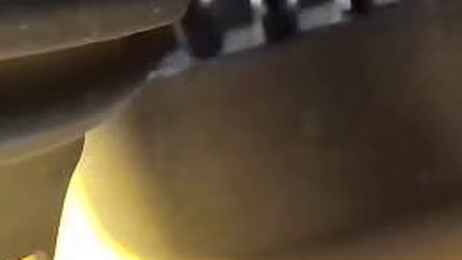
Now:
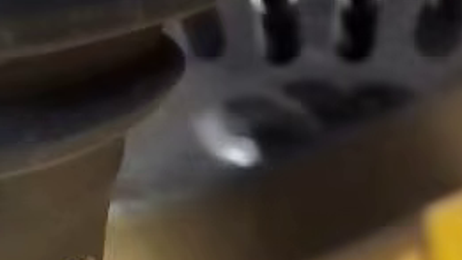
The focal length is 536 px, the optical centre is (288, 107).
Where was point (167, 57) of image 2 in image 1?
on the gripper
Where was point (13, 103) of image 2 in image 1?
on the gripper
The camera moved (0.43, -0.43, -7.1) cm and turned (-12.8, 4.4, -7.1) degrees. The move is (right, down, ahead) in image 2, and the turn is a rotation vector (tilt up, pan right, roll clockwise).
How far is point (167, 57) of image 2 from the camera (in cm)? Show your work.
Same point in image 1: it moves with the camera, so can't triangulate
Estimated depth: about 6.8 cm
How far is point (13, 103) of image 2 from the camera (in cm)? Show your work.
Same point in image 1: it moves with the camera, so can't triangulate
Estimated depth: about 5.4 cm
